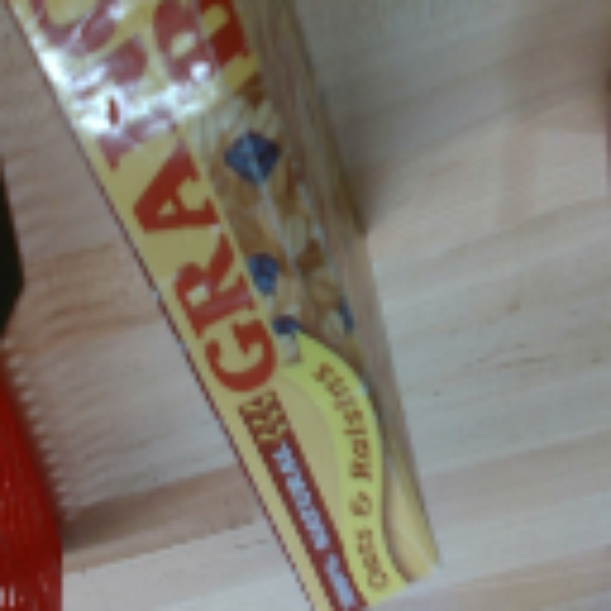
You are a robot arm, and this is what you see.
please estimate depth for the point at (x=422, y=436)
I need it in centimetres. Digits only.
32.4
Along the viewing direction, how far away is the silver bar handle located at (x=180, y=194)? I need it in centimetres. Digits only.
Silver bar handle not visible.
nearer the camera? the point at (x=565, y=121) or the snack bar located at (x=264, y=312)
snack bar located at (x=264, y=312)
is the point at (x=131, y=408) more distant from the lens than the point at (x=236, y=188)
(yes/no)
Yes.
